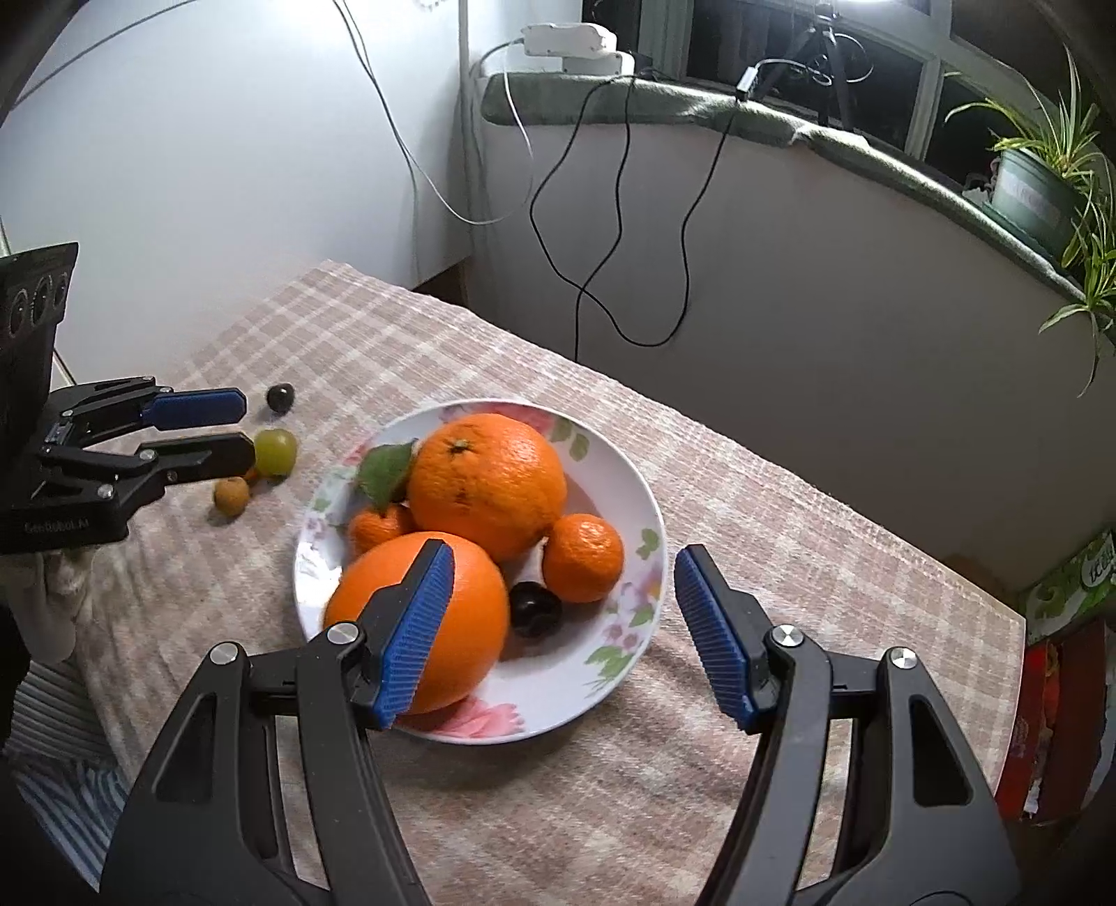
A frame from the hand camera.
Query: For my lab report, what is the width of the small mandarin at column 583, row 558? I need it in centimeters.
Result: The small mandarin at column 583, row 558 is approximately 3.4 cm in width.
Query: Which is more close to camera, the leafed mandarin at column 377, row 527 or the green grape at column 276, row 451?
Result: For the leafed mandarin at column 377, row 527 versus the green grape at column 276, row 451, closer to the camera is the leafed mandarin.
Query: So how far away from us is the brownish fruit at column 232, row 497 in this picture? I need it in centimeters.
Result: Seen from the camera, the brownish fruit at column 232, row 497 lies at a depth of 21.4 cm.
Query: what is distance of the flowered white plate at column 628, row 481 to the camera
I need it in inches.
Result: The z-distance from the camera to the flowered white plate at column 628, row 481 is 8.4 in.
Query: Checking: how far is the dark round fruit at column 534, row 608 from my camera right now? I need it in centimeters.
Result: Along the camera's viewing axis, the dark round fruit at column 534, row 608 is 17.7 cm out.
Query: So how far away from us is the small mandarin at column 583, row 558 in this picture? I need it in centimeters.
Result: The small mandarin at column 583, row 558 sits 16.9 cm from the camera.
